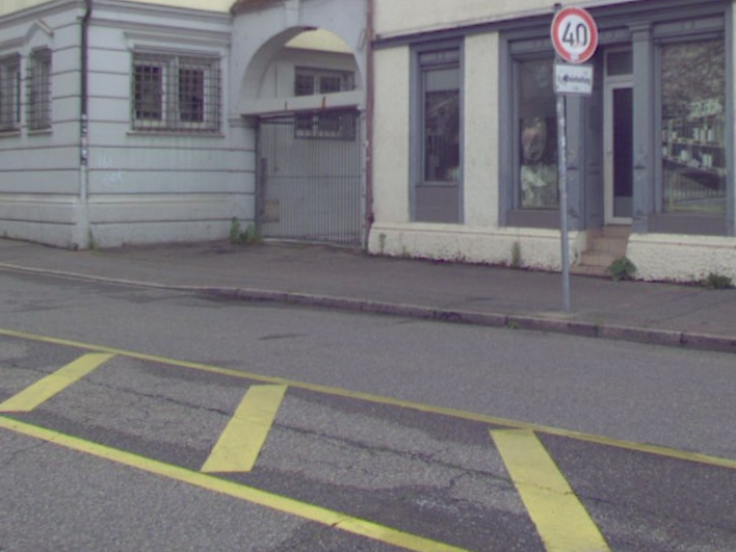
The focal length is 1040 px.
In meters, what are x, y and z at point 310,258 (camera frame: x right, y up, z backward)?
(-0.97, 0.31, -17.67)

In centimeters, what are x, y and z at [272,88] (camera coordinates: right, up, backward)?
(-200, 383, -2169)

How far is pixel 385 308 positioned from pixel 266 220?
10137mm

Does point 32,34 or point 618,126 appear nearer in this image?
point 618,126

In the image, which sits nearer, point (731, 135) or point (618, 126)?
point (731, 135)

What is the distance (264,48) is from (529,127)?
23.0 feet

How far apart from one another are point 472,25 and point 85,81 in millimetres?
7719

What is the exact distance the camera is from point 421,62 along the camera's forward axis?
16.6m

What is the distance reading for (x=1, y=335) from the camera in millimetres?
9903

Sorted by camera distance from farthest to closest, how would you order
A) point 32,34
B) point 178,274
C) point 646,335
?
point 32,34 → point 178,274 → point 646,335

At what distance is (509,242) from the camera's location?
1514 centimetres

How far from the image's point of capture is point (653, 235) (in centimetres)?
1335

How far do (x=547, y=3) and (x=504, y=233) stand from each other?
130 inches

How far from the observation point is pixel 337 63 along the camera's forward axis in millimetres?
22699

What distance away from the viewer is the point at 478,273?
1483cm

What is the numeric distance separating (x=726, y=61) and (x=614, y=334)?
461 centimetres

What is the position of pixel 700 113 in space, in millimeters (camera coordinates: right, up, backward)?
(4264, 2018, -12990)

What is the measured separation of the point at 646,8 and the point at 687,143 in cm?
180

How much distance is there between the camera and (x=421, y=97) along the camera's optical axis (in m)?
16.8

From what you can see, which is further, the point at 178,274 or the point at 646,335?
the point at 178,274

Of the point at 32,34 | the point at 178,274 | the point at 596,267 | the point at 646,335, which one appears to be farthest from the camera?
the point at 32,34

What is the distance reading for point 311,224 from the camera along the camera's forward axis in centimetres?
2251

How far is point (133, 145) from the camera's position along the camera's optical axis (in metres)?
19.8
